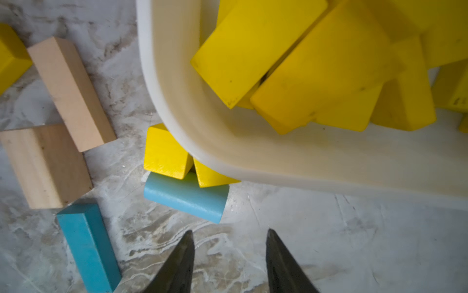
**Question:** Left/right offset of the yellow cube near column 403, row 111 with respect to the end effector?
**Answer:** 9.9 cm to the right

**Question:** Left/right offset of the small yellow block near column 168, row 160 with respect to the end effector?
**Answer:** 4.4 cm to the left

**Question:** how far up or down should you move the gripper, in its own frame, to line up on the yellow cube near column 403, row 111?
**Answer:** 6.2 cm up

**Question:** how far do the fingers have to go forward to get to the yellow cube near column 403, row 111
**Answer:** approx. 3.0 cm

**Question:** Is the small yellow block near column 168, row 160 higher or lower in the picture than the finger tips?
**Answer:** higher

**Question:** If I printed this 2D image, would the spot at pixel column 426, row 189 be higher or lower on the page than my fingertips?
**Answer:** higher

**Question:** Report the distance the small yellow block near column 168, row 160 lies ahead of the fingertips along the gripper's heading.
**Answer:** approx. 3.4 cm

